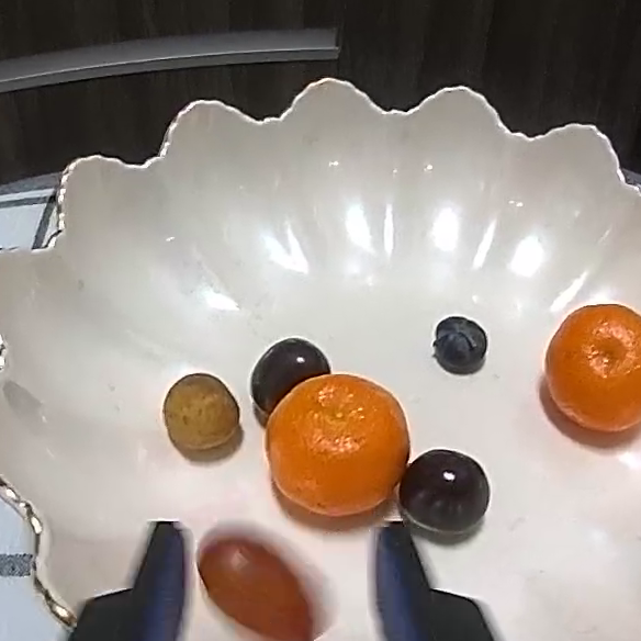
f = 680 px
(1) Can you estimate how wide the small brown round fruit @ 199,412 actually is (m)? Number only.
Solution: 0.024
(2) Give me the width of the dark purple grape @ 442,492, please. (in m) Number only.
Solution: 0.028
